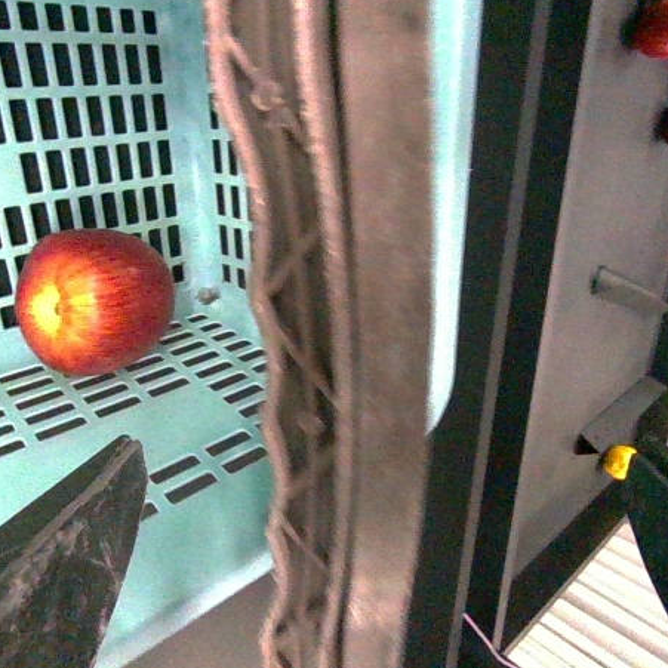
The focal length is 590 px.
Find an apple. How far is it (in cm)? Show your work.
Pixel: (94, 301)
Edge pixels: (15, 303), (174, 303)
Size in pixels = 174 - 15 = 159 px
Actual size ~ 8.2 cm
Depth = focal length * actual size / size in pixels = 590 * 8.2 / 159 = 30.4 cm
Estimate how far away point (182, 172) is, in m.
0.381
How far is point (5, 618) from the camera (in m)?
0.065
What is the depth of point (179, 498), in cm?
26.3
